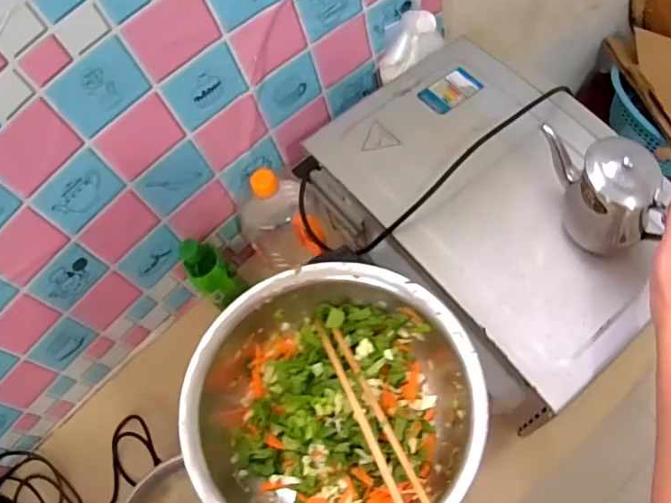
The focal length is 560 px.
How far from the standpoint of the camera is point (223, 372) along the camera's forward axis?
0.506 meters

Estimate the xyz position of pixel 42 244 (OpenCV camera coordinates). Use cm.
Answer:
(-36.5, -1.9, 62.3)

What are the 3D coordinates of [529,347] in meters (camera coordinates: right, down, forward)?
(0.201, 0.097, 0.543)

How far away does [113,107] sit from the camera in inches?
22.46

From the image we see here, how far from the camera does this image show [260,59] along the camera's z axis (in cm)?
66.9

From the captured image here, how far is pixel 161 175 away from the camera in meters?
0.699

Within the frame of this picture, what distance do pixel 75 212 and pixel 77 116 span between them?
139 mm

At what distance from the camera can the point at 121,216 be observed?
2.297ft

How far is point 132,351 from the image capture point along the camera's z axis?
0.913 meters

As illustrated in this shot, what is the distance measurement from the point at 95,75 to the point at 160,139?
0.141 meters

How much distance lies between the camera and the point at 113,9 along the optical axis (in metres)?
0.482

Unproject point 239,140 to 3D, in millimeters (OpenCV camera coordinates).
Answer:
(-133, -157, 757)

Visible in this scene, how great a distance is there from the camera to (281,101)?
75.7cm

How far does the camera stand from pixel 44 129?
0.522m
